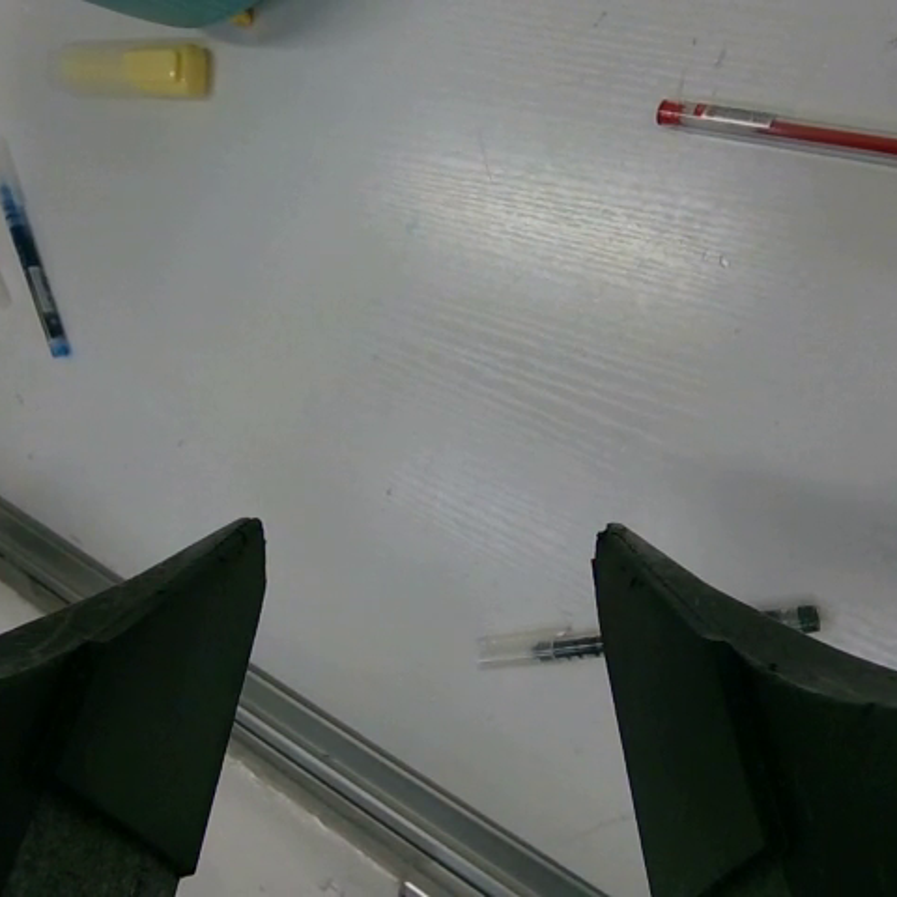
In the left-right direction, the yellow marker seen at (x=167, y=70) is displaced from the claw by 14 centimeters to the left.
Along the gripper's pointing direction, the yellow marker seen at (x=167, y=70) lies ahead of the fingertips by 28 centimeters.
